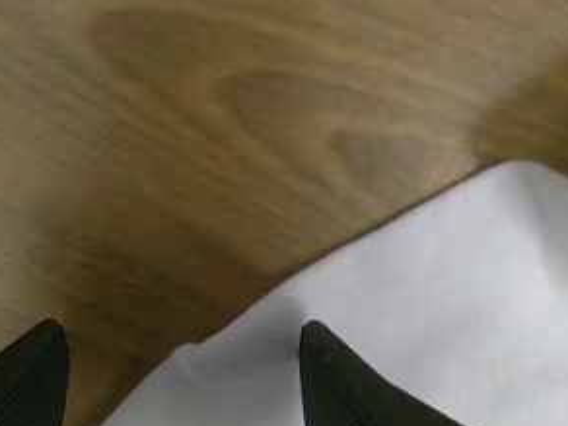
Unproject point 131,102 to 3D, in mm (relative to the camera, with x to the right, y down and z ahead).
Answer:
(-29, -21, 142)

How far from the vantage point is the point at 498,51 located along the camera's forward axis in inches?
5.82

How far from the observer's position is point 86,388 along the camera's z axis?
0.155 m

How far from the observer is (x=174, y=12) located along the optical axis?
0.139 m

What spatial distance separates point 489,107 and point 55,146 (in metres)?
0.083

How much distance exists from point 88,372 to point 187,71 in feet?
0.212

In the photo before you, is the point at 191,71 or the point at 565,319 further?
the point at 565,319

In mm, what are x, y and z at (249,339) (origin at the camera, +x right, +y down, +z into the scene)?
(-7, 26, 156)

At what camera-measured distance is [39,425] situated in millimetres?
118

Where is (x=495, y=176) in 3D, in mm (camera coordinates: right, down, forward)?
(41, -7, 153)

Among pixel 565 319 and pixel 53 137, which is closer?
pixel 53 137

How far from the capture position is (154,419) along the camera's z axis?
15.8 cm

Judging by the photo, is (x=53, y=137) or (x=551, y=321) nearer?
(x=53, y=137)

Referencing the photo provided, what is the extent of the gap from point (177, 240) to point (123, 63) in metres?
0.035

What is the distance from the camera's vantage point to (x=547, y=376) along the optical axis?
0.539 ft

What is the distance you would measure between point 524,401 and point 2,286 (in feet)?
0.365

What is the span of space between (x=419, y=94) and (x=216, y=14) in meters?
0.041

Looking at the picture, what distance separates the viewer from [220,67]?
0.466ft

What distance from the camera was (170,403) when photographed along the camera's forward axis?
0.516 feet

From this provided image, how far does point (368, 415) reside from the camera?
0.316 feet

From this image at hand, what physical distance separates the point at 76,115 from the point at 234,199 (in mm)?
34
